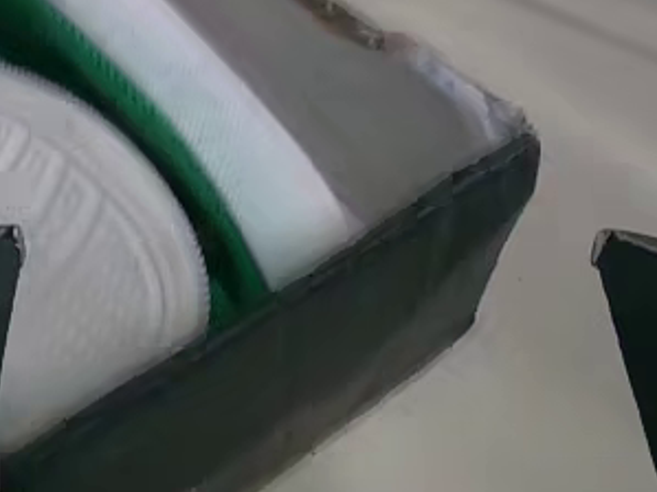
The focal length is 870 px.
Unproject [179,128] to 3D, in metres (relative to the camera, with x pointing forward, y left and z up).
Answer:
(0.182, 0.032, 0.025)

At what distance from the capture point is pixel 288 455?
0.189 meters

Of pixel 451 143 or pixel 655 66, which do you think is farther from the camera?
pixel 655 66

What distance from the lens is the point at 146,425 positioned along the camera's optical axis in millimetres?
129

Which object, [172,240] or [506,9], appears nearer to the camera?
[172,240]

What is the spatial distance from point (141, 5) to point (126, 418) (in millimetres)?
108

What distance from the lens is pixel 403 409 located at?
214 mm

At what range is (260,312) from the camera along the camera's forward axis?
13.9 cm

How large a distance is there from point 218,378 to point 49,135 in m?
0.068

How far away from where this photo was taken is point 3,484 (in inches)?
4.33

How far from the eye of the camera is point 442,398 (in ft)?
0.717

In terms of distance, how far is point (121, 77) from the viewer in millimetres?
187

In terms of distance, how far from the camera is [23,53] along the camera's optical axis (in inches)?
7.95

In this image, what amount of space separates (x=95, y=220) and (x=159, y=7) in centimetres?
6.0

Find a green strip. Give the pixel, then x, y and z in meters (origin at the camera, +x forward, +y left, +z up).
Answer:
(115, 93), at (0.187, 0.047, 0.034)

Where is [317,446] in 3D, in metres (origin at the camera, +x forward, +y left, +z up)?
(0.202, 0.003, -0.047)

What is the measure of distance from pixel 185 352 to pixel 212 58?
0.085m
